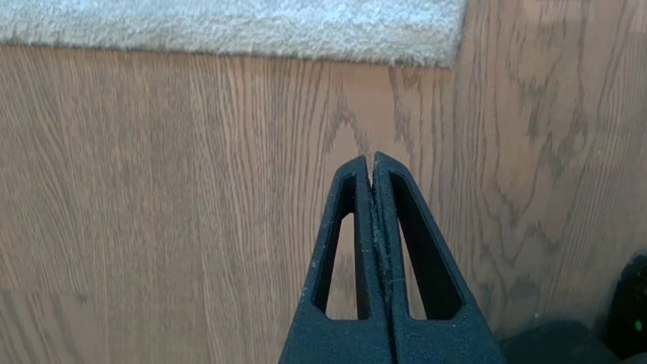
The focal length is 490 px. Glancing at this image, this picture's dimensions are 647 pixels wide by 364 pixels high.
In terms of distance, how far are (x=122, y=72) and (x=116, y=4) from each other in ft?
0.200

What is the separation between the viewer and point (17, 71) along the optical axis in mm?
451

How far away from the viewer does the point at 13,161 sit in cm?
49.2

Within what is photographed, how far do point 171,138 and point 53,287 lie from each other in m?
0.249

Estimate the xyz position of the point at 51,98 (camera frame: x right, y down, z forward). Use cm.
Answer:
(-25.8, -7.9, 46.1)

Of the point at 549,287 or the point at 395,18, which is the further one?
the point at 549,287

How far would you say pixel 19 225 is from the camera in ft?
1.724

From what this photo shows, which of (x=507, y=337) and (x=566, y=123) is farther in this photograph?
(x=507, y=337)

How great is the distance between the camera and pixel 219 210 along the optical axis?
0.505 m

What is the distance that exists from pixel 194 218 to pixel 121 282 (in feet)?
0.421

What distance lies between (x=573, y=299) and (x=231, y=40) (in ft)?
1.500

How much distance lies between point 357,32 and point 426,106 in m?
0.096

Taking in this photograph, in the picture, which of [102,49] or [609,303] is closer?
[102,49]

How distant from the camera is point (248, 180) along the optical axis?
490 millimetres

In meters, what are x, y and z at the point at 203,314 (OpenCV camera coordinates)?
(-0.141, 0.157, 0.565)

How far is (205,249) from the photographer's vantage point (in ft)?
1.726

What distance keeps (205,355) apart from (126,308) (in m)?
0.111

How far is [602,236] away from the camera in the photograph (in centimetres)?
50.1

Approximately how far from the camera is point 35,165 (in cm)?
49.3

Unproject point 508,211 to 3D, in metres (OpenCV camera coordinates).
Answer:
(0.190, 0.031, 0.494)

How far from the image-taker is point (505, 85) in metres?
0.441
